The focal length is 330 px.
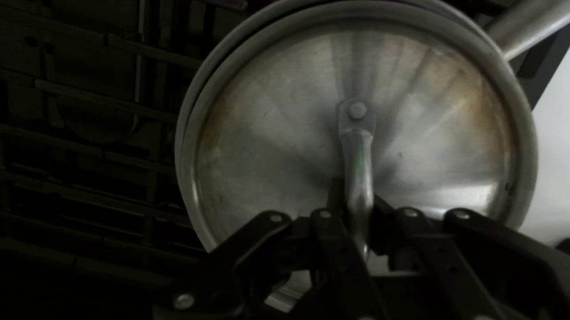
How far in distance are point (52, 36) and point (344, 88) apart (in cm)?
27.5

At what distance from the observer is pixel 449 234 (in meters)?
0.118

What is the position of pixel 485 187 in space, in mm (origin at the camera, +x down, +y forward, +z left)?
(14, 178, -108)

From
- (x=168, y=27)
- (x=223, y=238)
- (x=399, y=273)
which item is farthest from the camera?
(x=168, y=27)

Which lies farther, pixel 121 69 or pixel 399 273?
pixel 121 69

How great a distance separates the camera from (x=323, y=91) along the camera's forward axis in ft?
0.561

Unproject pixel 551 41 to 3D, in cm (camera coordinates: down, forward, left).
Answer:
(-9.5, 25.5, -20.6)

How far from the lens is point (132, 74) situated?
0.966 feet

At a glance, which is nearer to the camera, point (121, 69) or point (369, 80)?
point (369, 80)

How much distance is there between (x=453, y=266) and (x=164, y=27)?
0.265 meters

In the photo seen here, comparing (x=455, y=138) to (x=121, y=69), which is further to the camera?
(x=121, y=69)

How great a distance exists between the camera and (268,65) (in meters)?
0.170

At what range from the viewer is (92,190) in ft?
1.087

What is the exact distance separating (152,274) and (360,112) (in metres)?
0.312

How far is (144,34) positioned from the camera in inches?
11.23

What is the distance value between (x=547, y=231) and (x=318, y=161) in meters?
0.317

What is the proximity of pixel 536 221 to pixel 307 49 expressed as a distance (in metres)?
0.328

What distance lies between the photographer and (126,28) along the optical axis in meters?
0.289

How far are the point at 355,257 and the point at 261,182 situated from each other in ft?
0.331

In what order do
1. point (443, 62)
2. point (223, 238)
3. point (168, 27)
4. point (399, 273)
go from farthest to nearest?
point (168, 27) > point (223, 238) > point (443, 62) > point (399, 273)

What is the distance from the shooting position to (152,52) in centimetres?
27.0

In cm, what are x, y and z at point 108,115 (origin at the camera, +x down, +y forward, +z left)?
(-4.3, 30.1, 16.5)

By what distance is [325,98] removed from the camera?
0.564 feet
